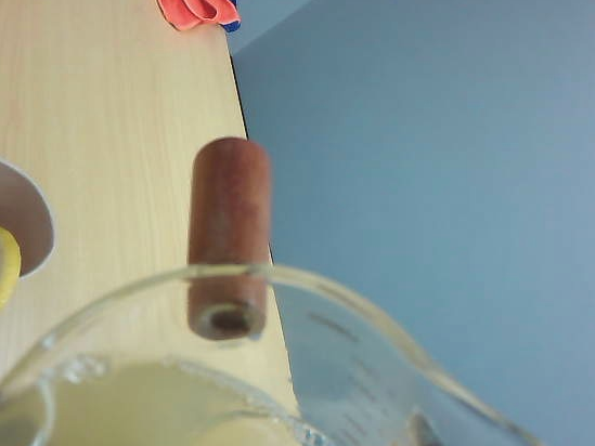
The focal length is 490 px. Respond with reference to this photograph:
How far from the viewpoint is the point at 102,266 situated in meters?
0.417

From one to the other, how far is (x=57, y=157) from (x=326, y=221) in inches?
61.52

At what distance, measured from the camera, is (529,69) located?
1.641 meters

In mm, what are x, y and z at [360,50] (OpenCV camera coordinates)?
(264, -726, 2082)

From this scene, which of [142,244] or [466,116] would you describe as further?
[466,116]

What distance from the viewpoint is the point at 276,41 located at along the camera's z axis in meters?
2.395

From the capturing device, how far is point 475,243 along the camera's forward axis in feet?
5.211

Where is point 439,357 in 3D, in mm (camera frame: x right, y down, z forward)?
(451, 429, 1565)

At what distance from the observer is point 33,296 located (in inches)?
13.91

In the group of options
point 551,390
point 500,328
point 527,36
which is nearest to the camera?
point 551,390

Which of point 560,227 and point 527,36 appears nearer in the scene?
point 560,227

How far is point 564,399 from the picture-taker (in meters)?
1.343

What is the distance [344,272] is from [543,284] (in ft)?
2.221

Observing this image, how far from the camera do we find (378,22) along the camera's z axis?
2.068m

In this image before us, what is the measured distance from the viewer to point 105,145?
0.478 meters

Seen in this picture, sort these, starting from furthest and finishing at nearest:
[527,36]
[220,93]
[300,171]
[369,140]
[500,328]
[300,171] → [369,140] → [527,36] → [500,328] → [220,93]

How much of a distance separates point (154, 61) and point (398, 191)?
1311 millimetres

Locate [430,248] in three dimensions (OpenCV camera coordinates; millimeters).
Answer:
(453, 87, 1671)

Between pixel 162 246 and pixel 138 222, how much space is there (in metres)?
0.033

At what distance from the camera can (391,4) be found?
2056 millimetres

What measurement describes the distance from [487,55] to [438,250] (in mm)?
714

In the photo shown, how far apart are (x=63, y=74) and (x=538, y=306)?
4.562 ft

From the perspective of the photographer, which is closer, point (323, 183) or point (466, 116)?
point (466, 116)
